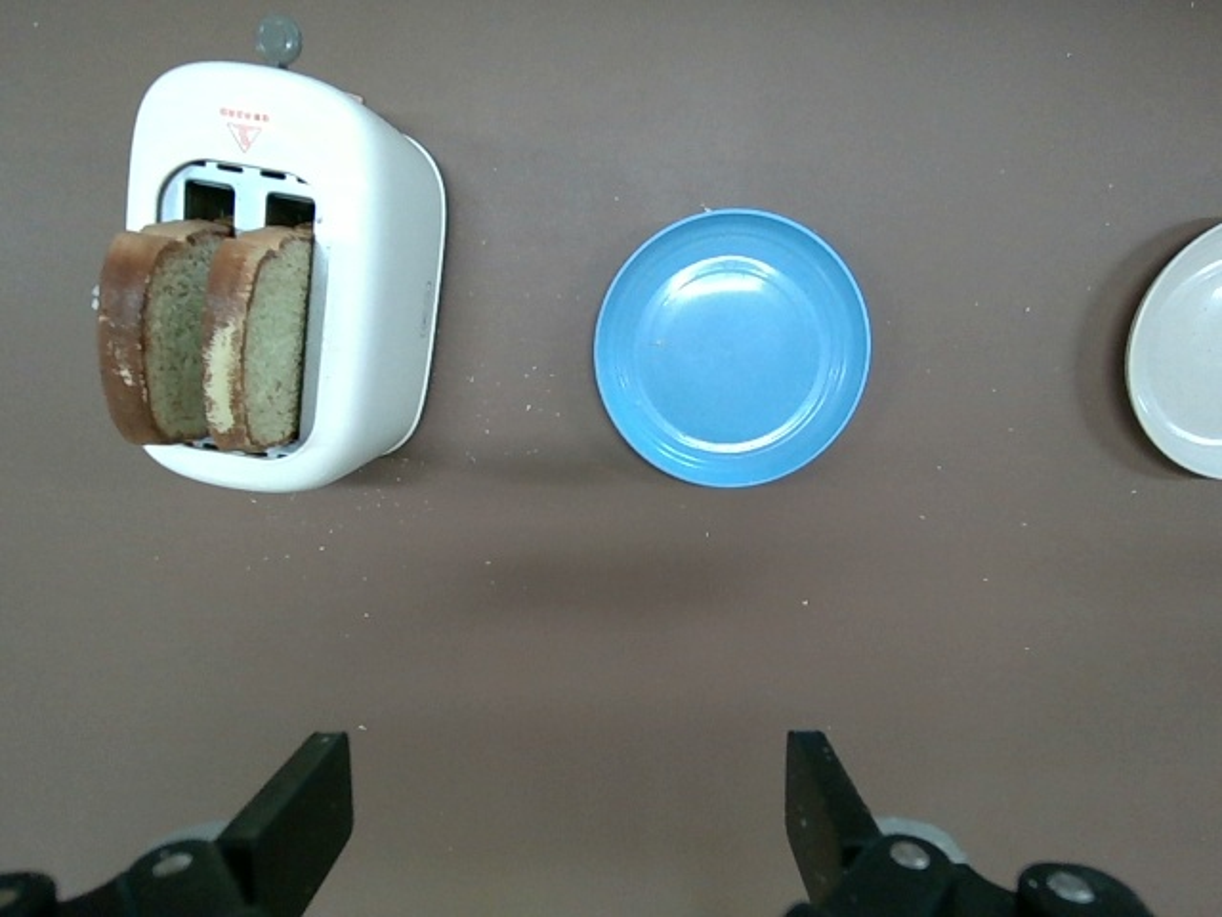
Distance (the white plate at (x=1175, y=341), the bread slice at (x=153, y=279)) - 66.0 cm
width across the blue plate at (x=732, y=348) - 19.7 cm
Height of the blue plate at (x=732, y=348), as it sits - 2.2 cm
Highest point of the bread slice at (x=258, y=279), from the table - 23.5 cm
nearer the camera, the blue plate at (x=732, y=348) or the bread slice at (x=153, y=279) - the bread slice
